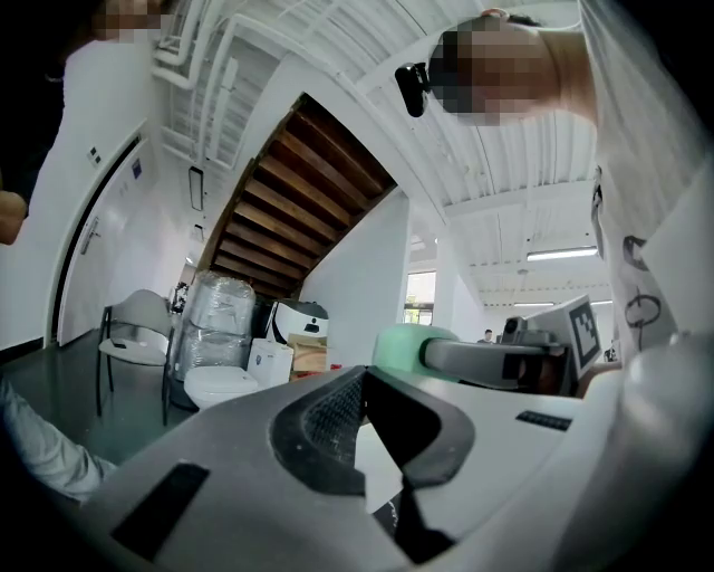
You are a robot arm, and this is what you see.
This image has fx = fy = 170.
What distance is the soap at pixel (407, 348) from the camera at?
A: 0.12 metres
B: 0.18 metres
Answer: A
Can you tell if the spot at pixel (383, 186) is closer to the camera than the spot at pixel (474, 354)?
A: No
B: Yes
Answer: A
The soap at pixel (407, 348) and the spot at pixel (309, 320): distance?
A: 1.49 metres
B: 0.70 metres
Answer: A
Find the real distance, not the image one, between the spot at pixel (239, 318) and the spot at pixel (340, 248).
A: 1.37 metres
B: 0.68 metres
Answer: A
